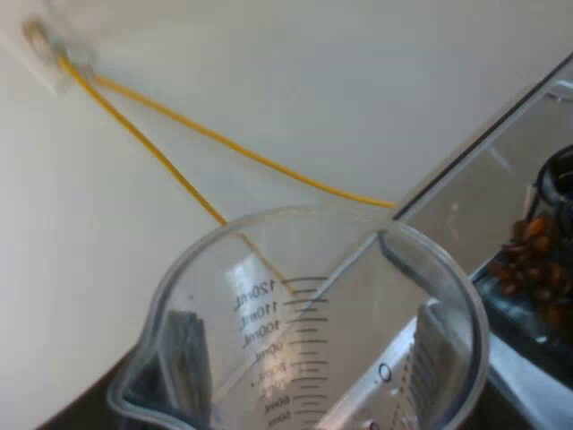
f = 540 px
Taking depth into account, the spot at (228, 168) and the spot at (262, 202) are 3.9 inches apart.
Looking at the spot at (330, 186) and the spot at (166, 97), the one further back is the spot at (330, 186).
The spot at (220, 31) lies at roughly 33.6 inches from the camera.
